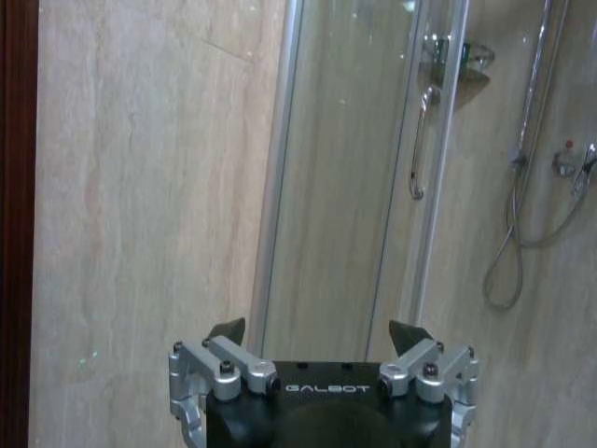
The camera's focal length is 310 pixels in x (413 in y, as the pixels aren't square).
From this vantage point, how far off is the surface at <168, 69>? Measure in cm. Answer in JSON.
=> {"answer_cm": 64.9}
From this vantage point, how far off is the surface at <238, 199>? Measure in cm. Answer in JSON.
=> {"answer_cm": 80.7}
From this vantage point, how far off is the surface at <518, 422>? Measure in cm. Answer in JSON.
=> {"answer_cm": 110.4}
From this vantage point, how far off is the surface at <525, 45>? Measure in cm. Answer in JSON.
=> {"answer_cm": 112.6}
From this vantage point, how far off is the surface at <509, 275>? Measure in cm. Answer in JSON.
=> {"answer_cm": 113.6}
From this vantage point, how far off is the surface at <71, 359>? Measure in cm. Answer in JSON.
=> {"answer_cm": 61.9}
